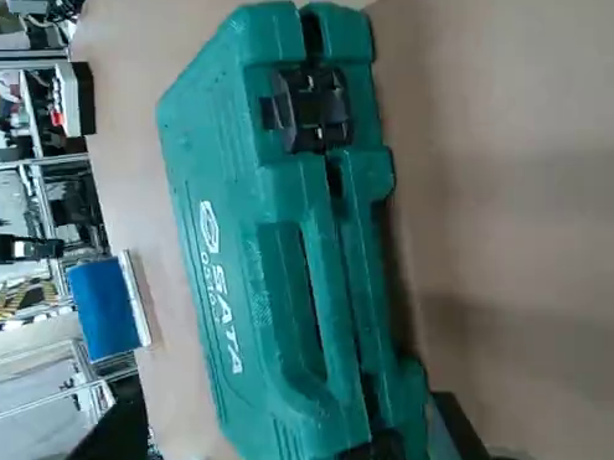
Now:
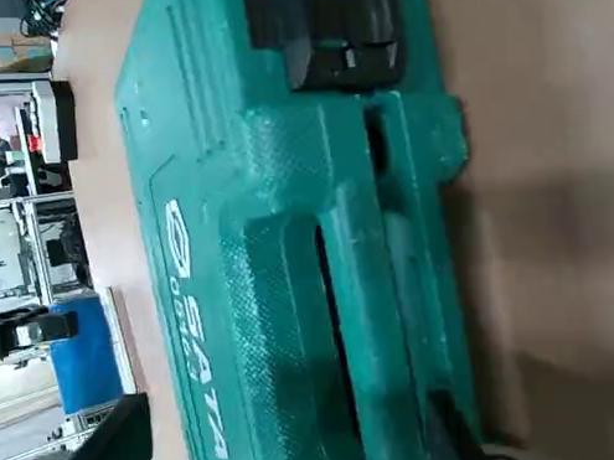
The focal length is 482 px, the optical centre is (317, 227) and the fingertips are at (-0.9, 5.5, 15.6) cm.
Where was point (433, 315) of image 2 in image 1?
[365, 279]
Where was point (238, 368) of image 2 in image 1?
[251, 312]
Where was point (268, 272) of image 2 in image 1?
[270, 253]
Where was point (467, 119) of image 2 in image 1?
[394, 162]
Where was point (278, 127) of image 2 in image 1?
[277, 176]
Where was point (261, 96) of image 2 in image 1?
[267, 157]
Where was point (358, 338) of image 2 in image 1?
[320, 292]
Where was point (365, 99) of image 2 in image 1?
[329, 153]
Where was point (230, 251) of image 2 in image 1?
[247, 239]
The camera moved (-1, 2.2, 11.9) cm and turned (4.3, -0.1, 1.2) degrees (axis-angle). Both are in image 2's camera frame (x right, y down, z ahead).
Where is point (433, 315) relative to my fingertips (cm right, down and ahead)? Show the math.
Same point in image 1: (365, 279)
Lens distortion: small
Corrected for the turn = (365, 279) rotated by (-4.3, 0.1, -1.2) degrees = (368, 315)
Disparity in x = 368 − 433 = -65 px
Pixels from centre = 368 − 317 = 51 px
Depth = (focal length × move right − pixels from centre × move ahead) ÷ disparity = (482 × (-1) − 51 × 11.9) ÷ (-65) = (-482 − 606.9) ÷ (-65) = -1088.9 ÷ (-65) = 16.8 cm
Right of the camera = (x − centre x) × depth ÷ focal length = (433 − 317) × 16.8 ÷ 482 = 4.0 cm
Down from the camera = (y − centre y) × depth ÷ focal length = (315 − 227) × 16.8 ÷ 482 = 3.1 cm
From the fingertips = (right, down, depth) − fingertips = (4.0, 3.1, 16.8) − (-0.9, 5.5, 15.6) = (4.9, -2.4, 1.2) cm
Is that point where the fingertips would close? no
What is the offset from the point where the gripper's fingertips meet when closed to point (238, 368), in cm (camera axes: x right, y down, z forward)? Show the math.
Same point in image 1: (251, 312)
Lens distortion: small, but the shift is too small to rely on once the turn is undone
Depth by eye ≈ 19.5 cm
Right of the camera = (x − centre x) × depth ÷ focal length = (238 − 317) × 19.5 ÷ 482 = -3.2 cm
Down from the camera = (y − centre y) × depth ÷ focal length = (368 − 227) × 19.5 ÷ 482 = 5.7 cm
From the fingertips = (right, down, depth) − fingertips = (-3.2, 5.7, 19.5) − (-0.9, 5.5, 15.6) = (-2.3, 0.2, 3.9) cm
Is that point where the fingertips would close? no
